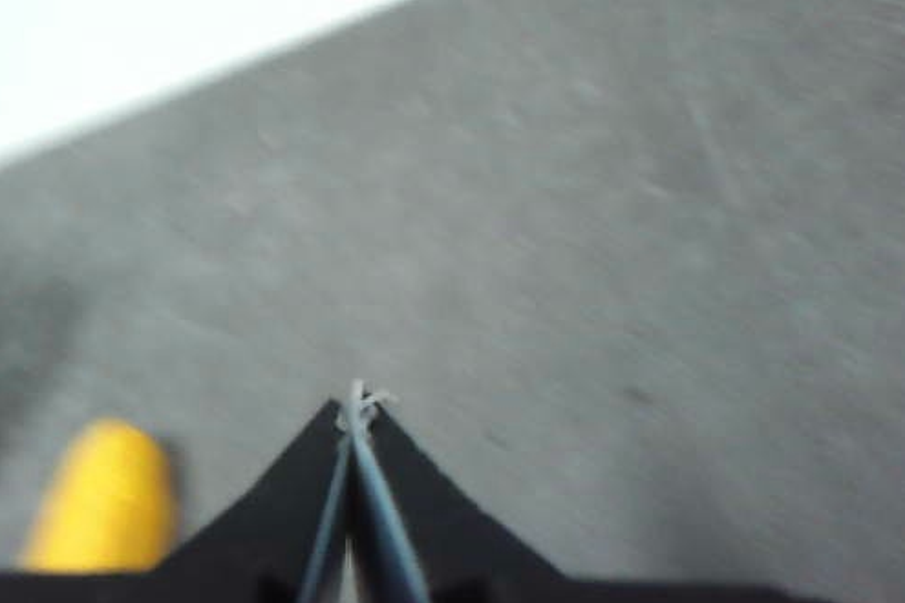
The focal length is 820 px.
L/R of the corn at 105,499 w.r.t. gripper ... Left
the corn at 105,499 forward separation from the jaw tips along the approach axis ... 15.3 cm
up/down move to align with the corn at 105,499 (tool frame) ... 12.5 cm down
